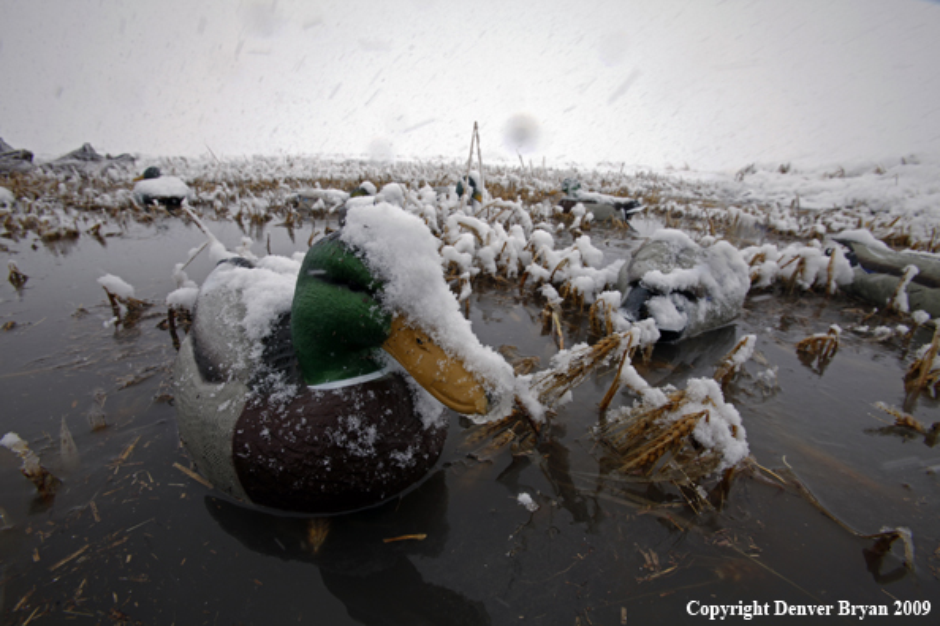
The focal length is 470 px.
<question>Distance of the distant duck decoy @ (684, 285) from the lens?</question>
<answer>~76.7cm</answer>
<question>What's the distance from my viewpoint to the mallard duck decoy @ (314, 389)?</question>
<answer>~41.1cm</answer>
<question>Determine the distance from the mallard duck decoy @ (314, 389) to the point at (40, 514).</question>
<answer>~26.6cm</answer>
<question>Quick one: depth of the point at (638, 501)?</question>
<answer>~43.6cm</answer>
